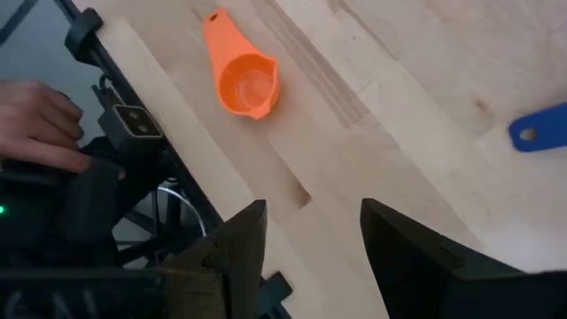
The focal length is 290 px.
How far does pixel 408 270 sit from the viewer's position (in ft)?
0.238

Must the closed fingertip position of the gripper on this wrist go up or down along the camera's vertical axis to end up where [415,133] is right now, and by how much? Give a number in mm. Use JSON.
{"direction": "up", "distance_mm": 43}

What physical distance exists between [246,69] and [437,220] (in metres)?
0.219

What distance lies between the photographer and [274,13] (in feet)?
0.925

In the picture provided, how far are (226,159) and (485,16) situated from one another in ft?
0.863

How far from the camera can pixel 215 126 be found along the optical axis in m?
0.300

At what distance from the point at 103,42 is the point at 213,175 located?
8.31 inches

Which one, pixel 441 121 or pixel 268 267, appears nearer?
pixel 441 121

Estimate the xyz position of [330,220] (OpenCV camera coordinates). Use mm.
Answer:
(43, 56, 272)

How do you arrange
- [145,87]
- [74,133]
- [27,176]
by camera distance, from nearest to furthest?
1. [27,176]
2. [74,133]
3. [145,87]

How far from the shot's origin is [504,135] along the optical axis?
23.4 cm

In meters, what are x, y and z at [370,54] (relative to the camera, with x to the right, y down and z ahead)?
(0.079, -0.097, 0.260)

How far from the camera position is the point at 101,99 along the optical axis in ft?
0.940

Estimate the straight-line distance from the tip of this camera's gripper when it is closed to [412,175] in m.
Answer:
0.177

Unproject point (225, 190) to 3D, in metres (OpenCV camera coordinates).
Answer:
(-0.061, 0.031, 0.299)

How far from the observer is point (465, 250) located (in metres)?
0.066

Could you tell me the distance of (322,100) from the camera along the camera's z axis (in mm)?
272

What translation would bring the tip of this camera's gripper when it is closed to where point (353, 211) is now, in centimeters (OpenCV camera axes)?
(5.3, 2.8, 15.7)

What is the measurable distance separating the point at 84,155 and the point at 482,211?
1.138 ft

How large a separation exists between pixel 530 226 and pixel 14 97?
0.435 meters

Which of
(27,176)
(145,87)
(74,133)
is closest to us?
(27,176)

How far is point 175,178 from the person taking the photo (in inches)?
12.36

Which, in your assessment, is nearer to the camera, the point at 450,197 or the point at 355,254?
the point at 450,197

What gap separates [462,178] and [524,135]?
0.057m

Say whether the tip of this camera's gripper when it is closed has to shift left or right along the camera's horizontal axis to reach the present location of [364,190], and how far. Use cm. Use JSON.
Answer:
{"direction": "right", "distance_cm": 6.3}

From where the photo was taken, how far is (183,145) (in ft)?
1.019

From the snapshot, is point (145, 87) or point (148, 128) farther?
point (145, 87)
